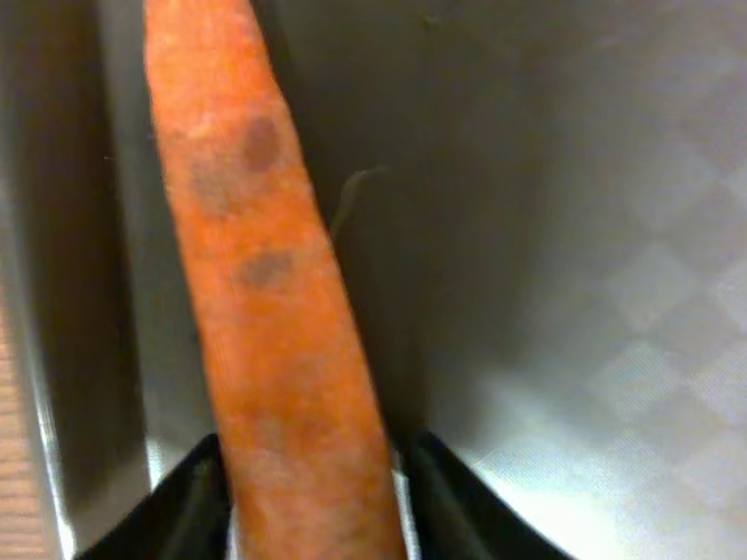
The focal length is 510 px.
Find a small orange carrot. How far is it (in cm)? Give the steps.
Pixel: (290, 383)
Endpoints: (192, 296), (337, 266)
Apparent size = √((337 − 192)² + (296 − 266)²) = 148 px
Actual size ≈ 2.4 cm
Distance from the camera = focal length × actual size ÷ apparent size = 510 × 2.4 ÷ 148 = 8.3 cm
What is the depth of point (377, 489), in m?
0.081
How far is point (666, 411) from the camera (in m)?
0.093
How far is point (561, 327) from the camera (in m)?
0.091
